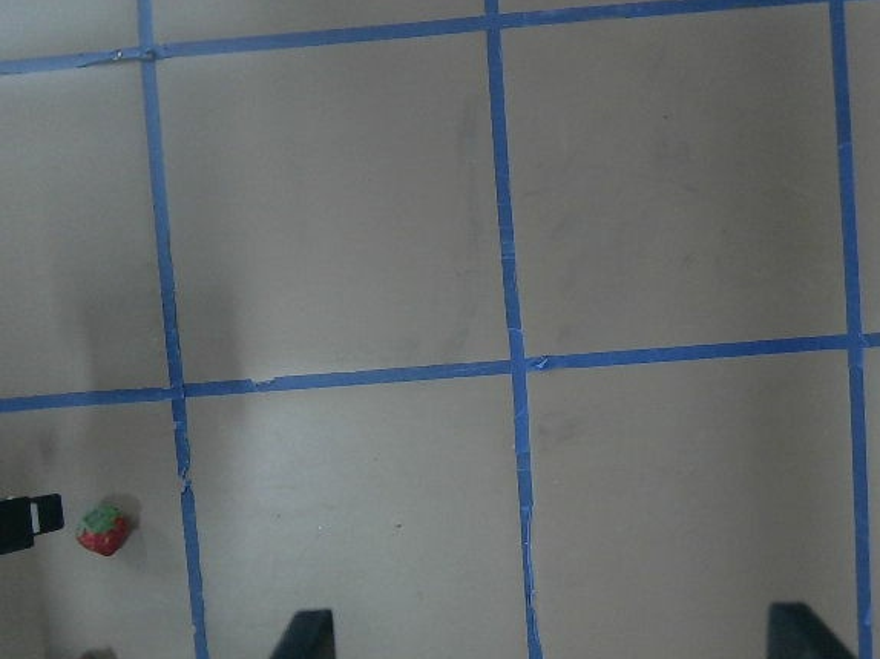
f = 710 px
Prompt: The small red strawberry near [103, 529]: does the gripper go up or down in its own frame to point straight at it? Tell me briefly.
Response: It's down.

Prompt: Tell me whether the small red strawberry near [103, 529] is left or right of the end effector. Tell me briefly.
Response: Left, I think.

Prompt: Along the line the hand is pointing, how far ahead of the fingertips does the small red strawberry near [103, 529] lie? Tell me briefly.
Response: Approx. 32.5 cm.

